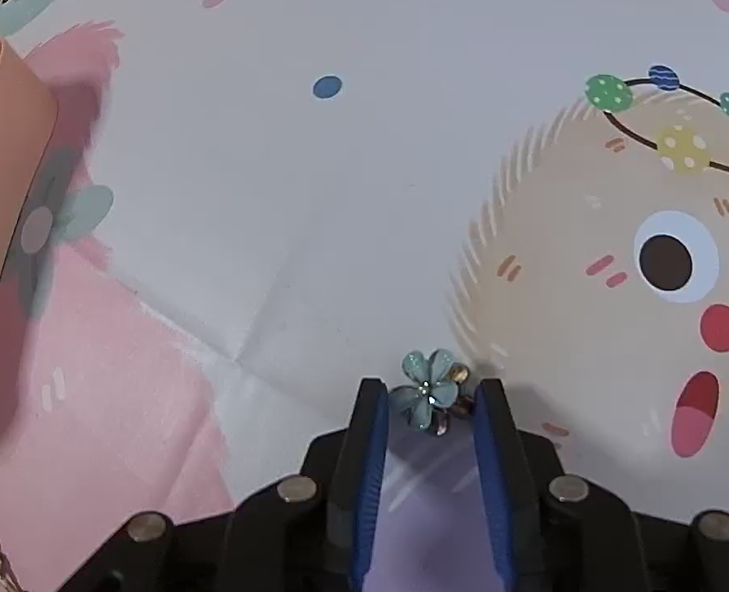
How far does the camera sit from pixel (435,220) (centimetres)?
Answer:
I'd say 14.7 centimetres.
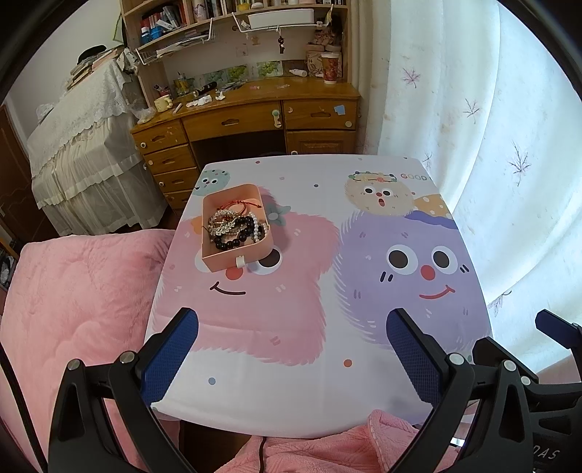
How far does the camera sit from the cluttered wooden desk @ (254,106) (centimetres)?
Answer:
I'd say 84.6 centimetres.
